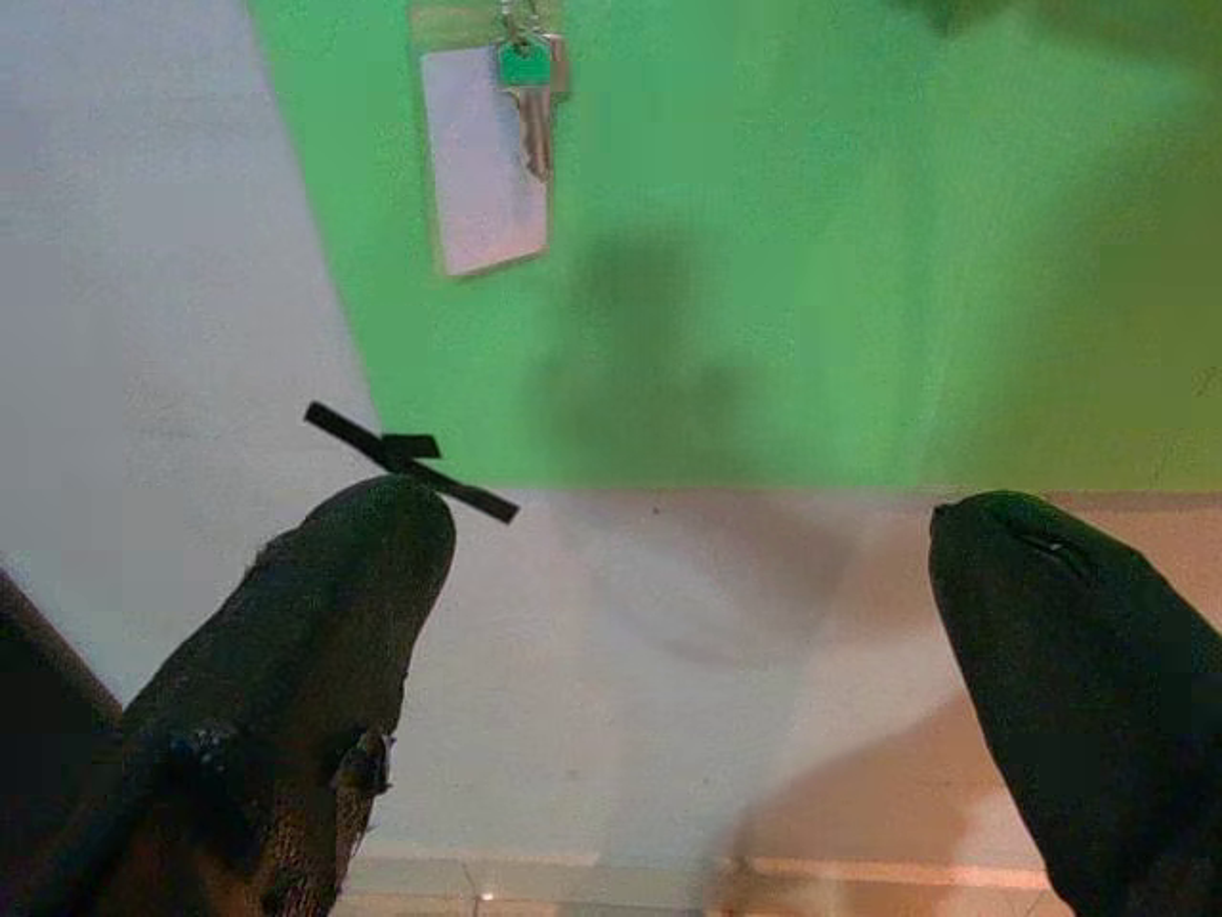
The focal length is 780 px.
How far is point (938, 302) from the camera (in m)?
0.34
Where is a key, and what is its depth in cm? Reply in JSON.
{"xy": [524, 58], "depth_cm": 26.1}
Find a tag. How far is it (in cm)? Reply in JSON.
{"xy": [489, 201], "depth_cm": 28.4}
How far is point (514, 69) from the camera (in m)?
0.26
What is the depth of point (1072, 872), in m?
0.07
